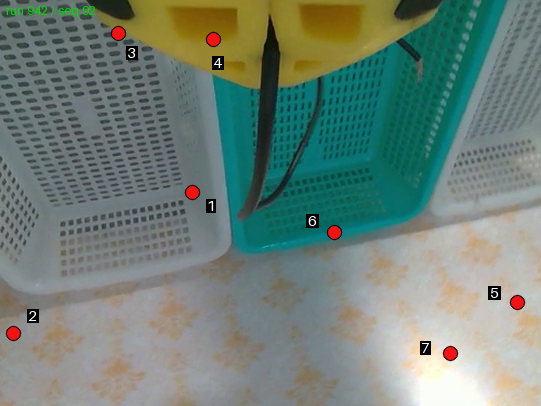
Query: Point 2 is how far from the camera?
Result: The camera is separated from point 2 by 20.1 inches.
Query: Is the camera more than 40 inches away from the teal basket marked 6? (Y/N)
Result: N
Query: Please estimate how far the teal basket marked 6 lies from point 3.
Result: The distance from the teal basket marked 6 to point 3 is 13.5 inches.
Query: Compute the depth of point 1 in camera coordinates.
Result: The z-distance from the camera to point 1 is 22.3 inches.
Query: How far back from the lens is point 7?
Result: Point 7 lies at roughly 19.3 inches from the camera.
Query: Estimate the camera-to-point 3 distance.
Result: The camera sees point 3 at a depth of 16.3 inches.
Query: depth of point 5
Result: Point 5 sits 21.0 inches from the camera.
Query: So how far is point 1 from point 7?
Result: Measured in 3D, the distance from point 1 to point 7 is 14.9 inches.
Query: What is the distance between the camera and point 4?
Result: Point 4 appears at a camera distance of 2.8 inches.
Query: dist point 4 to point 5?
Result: The actual distance between point 4 and point 5 is close to 23.1 inches.
